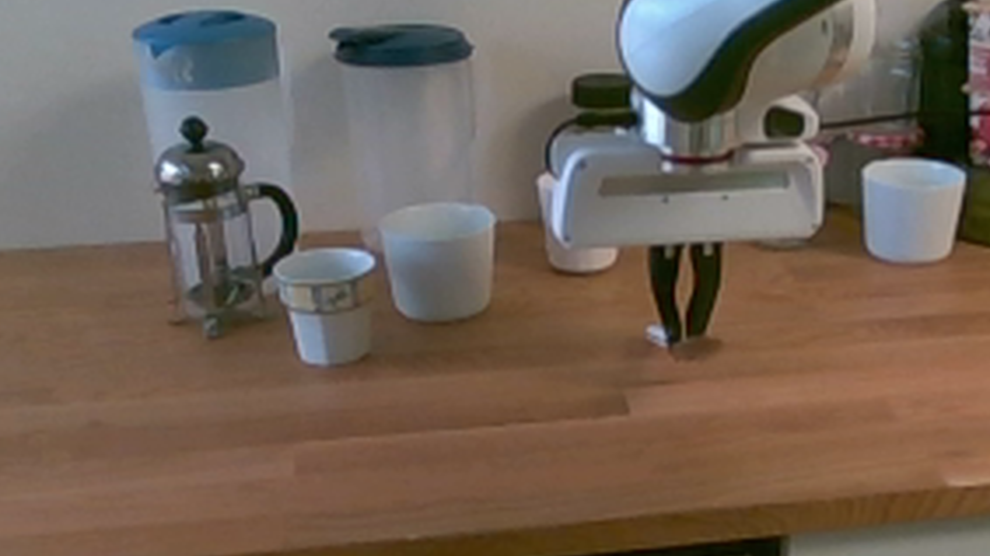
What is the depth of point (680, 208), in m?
1.022
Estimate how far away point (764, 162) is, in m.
1.014
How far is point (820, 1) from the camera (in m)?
0.768
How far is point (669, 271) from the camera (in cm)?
105.0
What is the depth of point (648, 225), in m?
1.022
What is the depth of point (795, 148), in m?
1.012
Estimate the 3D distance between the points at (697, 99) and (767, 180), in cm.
20.2
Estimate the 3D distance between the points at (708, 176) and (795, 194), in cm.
6.8
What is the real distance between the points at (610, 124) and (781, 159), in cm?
12.6
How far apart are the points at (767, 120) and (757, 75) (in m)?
0.149
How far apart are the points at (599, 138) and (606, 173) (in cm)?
2.6
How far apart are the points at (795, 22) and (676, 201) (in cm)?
25.3
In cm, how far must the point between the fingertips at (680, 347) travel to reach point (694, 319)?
3.2
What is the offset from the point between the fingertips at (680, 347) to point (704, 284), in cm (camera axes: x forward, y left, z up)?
-3.3, -1.8, 4.7
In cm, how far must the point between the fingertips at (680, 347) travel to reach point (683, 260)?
7.9
